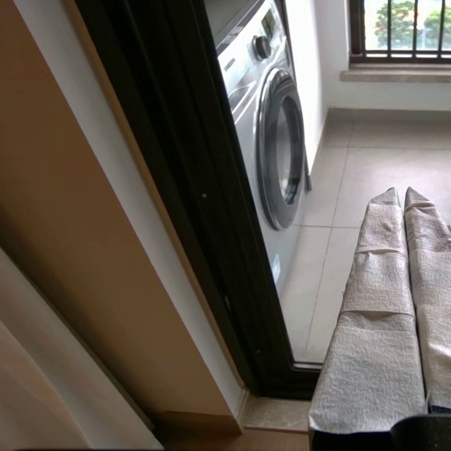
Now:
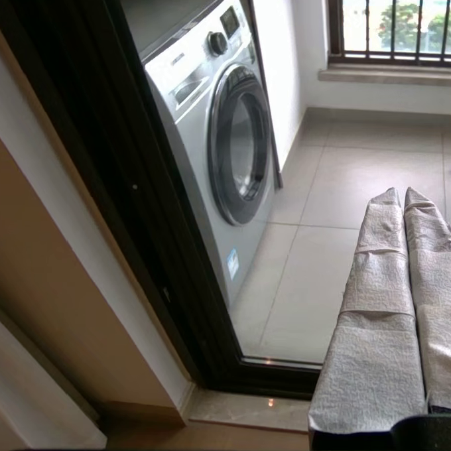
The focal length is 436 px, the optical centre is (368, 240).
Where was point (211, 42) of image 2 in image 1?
[257, 46]
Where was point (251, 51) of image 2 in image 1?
[286, 54]
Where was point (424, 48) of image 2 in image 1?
[446, 46]
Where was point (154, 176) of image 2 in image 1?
[225, 184]
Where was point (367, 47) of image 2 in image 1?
[388, 46]
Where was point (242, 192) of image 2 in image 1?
[283, 195]
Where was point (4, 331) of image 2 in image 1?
[77, 345]
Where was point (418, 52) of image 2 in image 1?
[440, 50]
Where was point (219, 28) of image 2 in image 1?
[261, 32]
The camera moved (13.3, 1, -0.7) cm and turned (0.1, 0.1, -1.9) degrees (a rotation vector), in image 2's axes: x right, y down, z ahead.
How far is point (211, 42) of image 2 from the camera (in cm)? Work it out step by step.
Same point in image 1: (257, 46)
Lens distortion: small
Without the rotation = (257, 46) rotated by (-0.1, -0.1, 1.9) degrees = (263, 43)
Shift in x = 263 − 211 = 52 px
Pixels from centre = 263 − 368 = -105 px
Depth = (focal length × move right − pixels from centre × move ahead) ÷ shift = (436 × 13.3 − (-105) × (-0.7)) ÷ 52 = (5798.8 − 73.5) ÷ 52 = 5725.3 ÷ 52 = 110.1 cm
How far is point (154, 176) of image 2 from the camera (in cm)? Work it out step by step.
Same point in image 1: (225, 184)
Lens distortion: small
Without the rotation = (225, 184) rotated by (-0.1, -0.1, 1.9) degrees = (226, 180)
Shift in x = 226 − 154 = 72 px
Pixels from centre = 226 − 368 = -142 px
Depth = (focal length × move right − pixels from centre × move ahead) ÷ shift = (436 × 13.3 − (-142) × (-0.7)) ÷ 72 = (5798.8 − 99.4) ÷ 72 = 5699.4 ÷ 72 = 79.2 cm
